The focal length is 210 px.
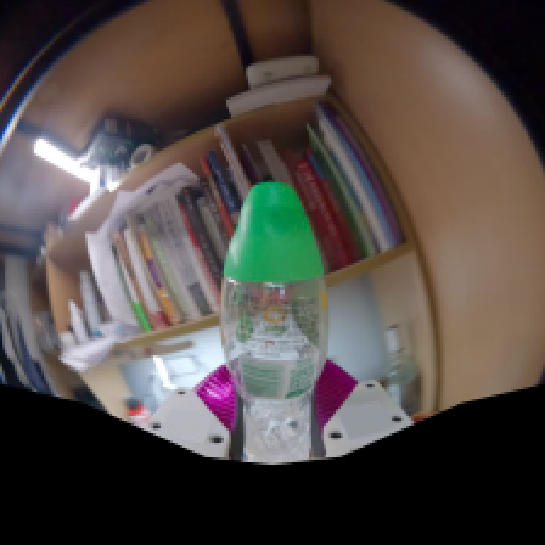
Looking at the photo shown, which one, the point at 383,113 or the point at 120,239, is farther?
the point at 120,239

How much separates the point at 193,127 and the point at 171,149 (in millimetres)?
174

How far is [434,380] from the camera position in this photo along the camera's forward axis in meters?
0.291

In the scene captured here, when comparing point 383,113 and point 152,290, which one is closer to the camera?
point 383,113

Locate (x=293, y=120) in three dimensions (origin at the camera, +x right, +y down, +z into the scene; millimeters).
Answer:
(46, -335, 383)

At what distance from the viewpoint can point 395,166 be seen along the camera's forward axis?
0.287 metres

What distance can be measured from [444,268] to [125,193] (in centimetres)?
57.7

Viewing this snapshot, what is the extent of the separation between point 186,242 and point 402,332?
522 millimetres

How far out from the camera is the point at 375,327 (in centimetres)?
66.3

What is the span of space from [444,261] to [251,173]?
368 mm

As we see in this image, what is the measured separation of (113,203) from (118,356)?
38.2 centimetres

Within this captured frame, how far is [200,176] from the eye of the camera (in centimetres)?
38.5

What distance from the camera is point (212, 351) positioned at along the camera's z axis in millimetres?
711

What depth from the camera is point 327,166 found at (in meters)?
0.369

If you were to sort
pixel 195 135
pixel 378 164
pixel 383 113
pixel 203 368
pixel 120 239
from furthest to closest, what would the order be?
1. pixel 203 368
2. pixel 120 239
3. pixel 195 135
4. pixel 378 164
5. pixel 383 113

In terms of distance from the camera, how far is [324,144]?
14.34 inches

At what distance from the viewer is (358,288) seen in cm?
67.6

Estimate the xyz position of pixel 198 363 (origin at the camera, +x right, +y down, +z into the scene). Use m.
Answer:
(-0.278, 0.344, 0.708)

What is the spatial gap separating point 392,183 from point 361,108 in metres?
0.160

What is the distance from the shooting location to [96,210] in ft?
1.320

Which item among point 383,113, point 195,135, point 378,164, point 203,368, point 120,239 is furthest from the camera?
point 203,368

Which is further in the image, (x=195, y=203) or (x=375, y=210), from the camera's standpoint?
(x=195, y=203)

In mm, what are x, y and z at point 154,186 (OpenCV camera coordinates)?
(-230, -166, 344)
